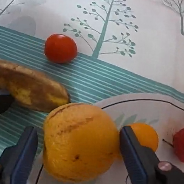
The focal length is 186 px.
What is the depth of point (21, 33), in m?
0.195
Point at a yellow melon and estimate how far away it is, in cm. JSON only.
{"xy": [80, 141], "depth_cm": 9.8}
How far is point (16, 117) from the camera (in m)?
0.153
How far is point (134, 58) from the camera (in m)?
0.190
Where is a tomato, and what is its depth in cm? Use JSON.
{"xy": [60, 48], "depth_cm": 16.3}
